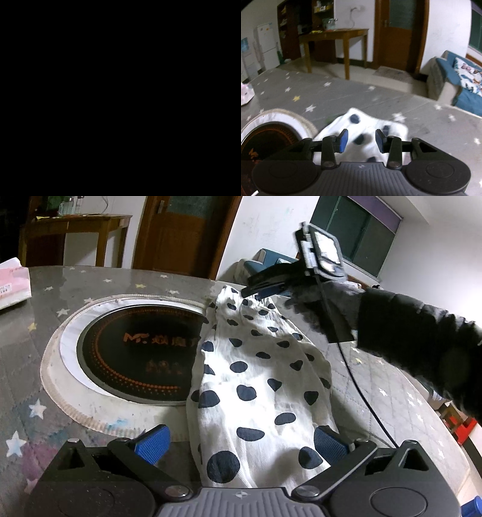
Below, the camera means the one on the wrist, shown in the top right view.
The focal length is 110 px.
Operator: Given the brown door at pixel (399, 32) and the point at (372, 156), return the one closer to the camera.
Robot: The point at (372, 156)
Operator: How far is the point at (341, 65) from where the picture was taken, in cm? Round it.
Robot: 219 centimetres
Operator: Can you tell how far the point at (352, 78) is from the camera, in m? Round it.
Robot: 1.75 metres
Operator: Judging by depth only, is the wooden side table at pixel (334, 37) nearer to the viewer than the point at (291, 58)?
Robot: Yes
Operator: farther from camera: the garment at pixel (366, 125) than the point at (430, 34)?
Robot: No
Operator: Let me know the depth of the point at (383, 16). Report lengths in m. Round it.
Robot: 1.45 metres
